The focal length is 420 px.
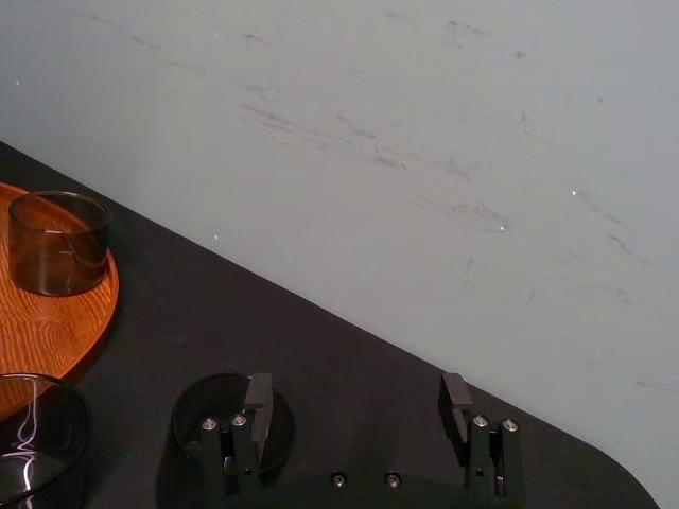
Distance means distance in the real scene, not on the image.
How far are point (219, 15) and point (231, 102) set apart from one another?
0.08m

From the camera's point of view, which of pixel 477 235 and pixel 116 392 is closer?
pixel 116 392

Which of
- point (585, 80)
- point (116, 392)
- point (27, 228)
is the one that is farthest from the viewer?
point (585, 80)

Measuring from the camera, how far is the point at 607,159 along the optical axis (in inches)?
12.98

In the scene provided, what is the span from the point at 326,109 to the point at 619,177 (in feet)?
0.83

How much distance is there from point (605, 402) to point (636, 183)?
20.5cm

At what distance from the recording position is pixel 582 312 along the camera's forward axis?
1.220 feet

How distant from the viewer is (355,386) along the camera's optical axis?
0.36 meters

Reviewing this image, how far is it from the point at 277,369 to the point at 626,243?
1.007 ft

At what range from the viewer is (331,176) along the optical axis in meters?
0.40

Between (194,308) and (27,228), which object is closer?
(27,228)

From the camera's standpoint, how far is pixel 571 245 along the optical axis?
35.8 centimetres

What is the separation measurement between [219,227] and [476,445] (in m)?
0.38

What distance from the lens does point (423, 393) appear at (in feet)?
1.24

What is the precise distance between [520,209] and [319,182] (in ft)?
0.61

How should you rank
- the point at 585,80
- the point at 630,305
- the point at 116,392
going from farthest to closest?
1. the point at 630,305
2. the point at 585,80
3. the point at 116,392

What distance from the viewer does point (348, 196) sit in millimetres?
404

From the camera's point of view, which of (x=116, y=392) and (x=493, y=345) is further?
(x=493, y=345)

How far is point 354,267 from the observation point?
425mm

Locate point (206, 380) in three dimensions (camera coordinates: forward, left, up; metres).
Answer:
(0.229, 0.075, -0.066)

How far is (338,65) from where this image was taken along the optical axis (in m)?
0.37

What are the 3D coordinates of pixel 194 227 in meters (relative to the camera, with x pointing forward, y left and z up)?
(0.470, 0.166, 0.038)

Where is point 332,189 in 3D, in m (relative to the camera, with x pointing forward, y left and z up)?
(0.407, 0.009, 0.070)
